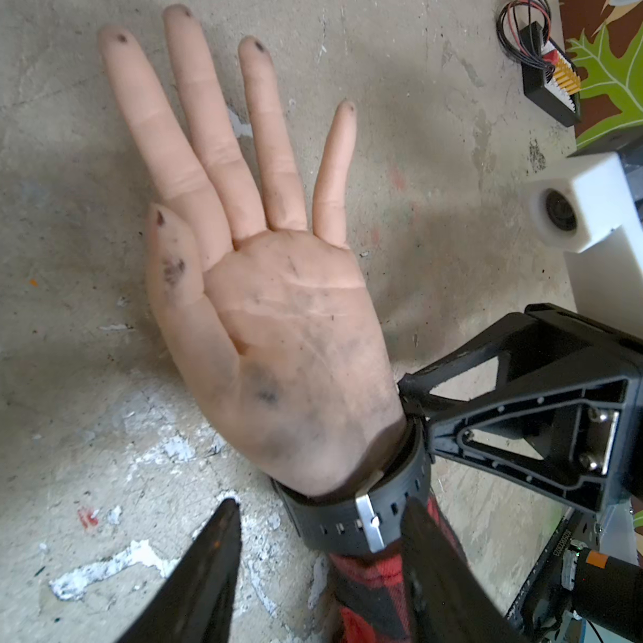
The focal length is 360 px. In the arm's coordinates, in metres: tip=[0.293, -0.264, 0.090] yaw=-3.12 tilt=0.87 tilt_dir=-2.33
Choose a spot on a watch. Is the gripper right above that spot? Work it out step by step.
Watch: at (354, 525)
Going straight down, the gripper lands at: (208, 457)
Error right in the picture: about 0.037 m
Error up in the picture: about -0.019 m
Picture right, in the arm's axes = (cos(yaw), sin(yaw)) = (cos(-3.12), sin(-3.12)) = (-1.000, -0.022)
Picture up, in the arm's axes = (-sin(yaw), cos(yaw)) = (0.022, -1.000)
Move = error right * picture right + error up * picture up = 0.037 * (-1.000, -0.022) + (-0.019) * (0.022, -1.000) = (-0.037, 0.018) m
Target = tip + move = (0.293, -0.264) + (-0.037, 0.018) = (0.256, -0.246) m
Distance to move = sqrt((-0.037)^2 + 0.018^2) = 0.041 m
Lined up (within 0.02 m)? 0.041 >= 0.02, so no
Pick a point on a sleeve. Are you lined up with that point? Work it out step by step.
Sleeve: at (369, 579)
Going straight down, the gripper lands at: (208, 457)
Error right in the picture: about 0.052 m
Error up in the picture: about -0.045 m
Picture right, in the arm's axes = (cos(yaw), sin(yaw)) = (cos(-3.12), sin(-3.12)) = (-1.000, -0.022)
Picture up, in the arm's axes = (-sin(yaw), cos(yaw)) = (0.022, -1.000)
Move = error right * picture right + error up * picture up = 0.052 * (-1.000, -0.022) + (-0.045) * (0.022, -1.000) = (-0.053, 0.044) m
Target = tip + move = (0.293, -0.264) + (-0.053, 0.044) = (0.240, -0.220) m
Distance to move = sqrt((-0.053)^2 + 0.044^2) = 0.069 m
Lined up (within 0.02 m)? 0.069 >= 0.02, so no
